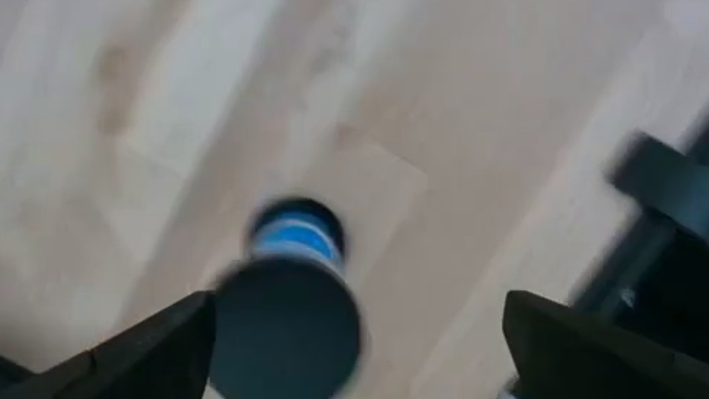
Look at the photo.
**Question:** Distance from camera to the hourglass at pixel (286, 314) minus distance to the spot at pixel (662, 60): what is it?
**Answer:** Around -8.7 cm

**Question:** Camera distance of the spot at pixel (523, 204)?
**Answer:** Around 21.2 cm

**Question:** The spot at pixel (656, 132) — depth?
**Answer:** Around 20.9 cm

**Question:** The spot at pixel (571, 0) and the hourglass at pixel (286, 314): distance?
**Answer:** Around 16.9 cm

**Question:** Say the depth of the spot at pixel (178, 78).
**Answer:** Around 19.5 cm

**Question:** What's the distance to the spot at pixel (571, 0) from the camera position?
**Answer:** Around 19.8 cm

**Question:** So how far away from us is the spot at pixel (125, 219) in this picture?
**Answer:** Around 20.4 cm

